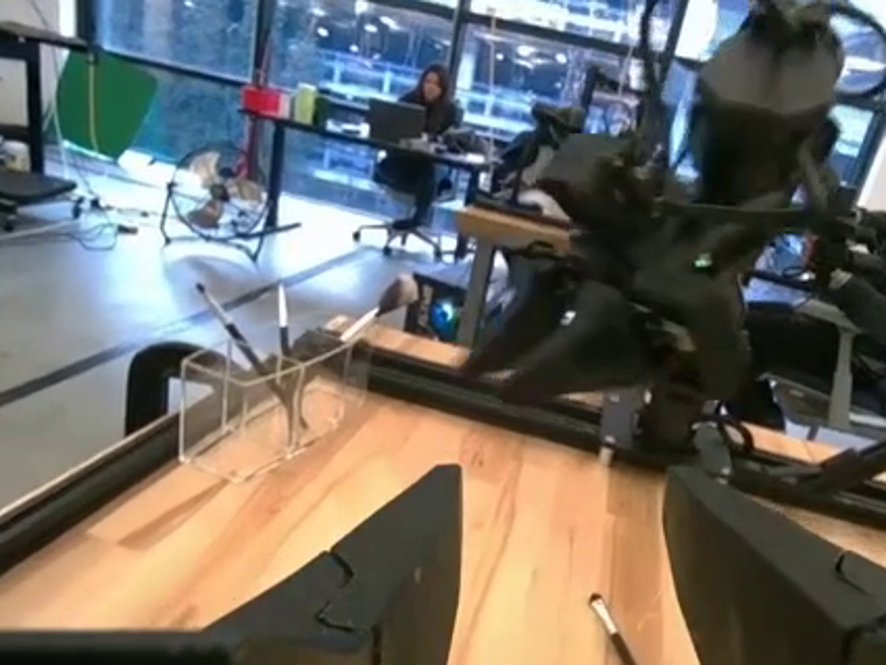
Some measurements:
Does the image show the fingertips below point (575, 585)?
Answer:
no
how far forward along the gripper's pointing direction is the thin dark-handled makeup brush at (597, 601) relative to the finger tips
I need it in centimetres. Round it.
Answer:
27 cm
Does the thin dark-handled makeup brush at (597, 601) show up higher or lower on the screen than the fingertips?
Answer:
lower
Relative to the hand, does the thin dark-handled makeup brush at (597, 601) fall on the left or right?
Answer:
right
